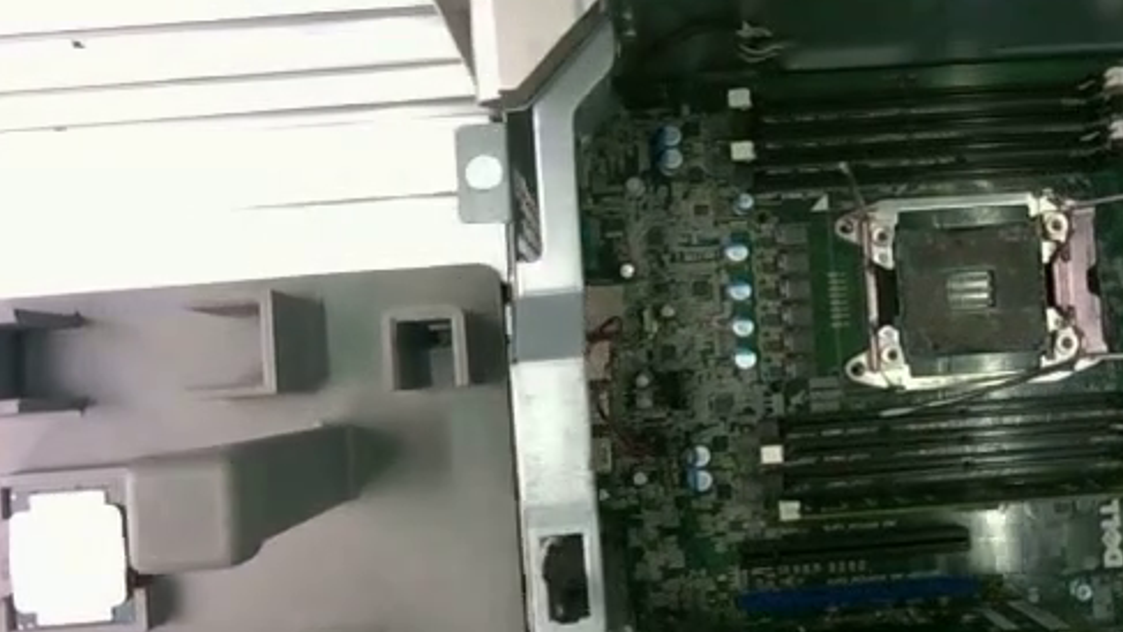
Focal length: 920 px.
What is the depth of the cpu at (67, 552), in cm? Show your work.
Real size ≈ 5.0 cm
Edge pixels: (64, 491), (71, 623)
Size in the image = sqrt((71 - 64)^2 + (623 - 491)^2) = 132 px
Depth = focal length * real size / size in the image = 920 * 5.0 / 132 = 34.8 cm
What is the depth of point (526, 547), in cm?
20.5
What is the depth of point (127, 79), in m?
0.375
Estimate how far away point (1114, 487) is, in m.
0.353
